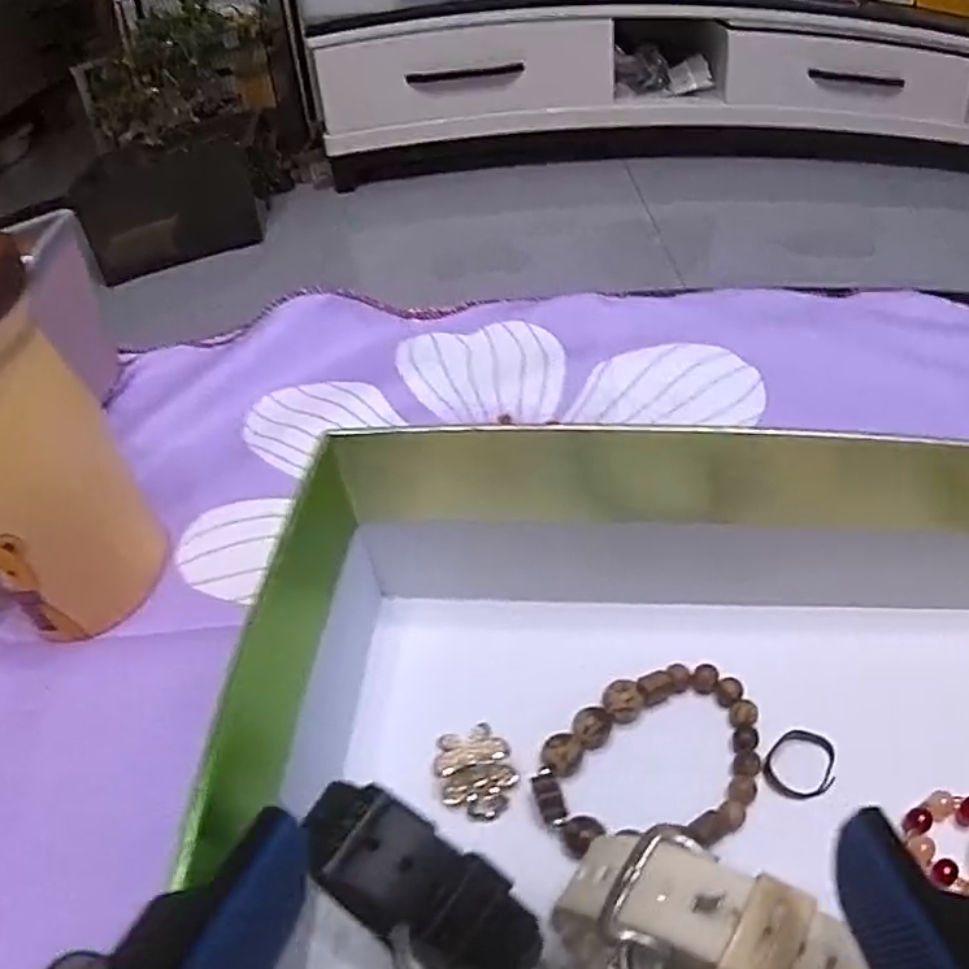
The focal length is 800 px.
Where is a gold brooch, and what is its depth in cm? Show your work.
Position in the image: (476, 772)
Edge pixels: (460, 734), (489, 820)
Span in the image = sqrt((489 - 460)^2 + (820 - 734)^2) = 91 px
Physical span: about 2.5 cm
Distance = focal length * physical span / span in the image = 800 * 2.5 / 91 = 22.0 cm
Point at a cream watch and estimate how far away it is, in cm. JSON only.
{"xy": [698, 947], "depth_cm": 13.6}
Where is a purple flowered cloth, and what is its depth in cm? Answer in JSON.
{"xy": [47, 764], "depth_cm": 22.4}
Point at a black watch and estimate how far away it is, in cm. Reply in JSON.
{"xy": [426, 902], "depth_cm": 14.0}
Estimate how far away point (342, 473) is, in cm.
21.6
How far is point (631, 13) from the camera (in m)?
1.269
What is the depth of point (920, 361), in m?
0.345
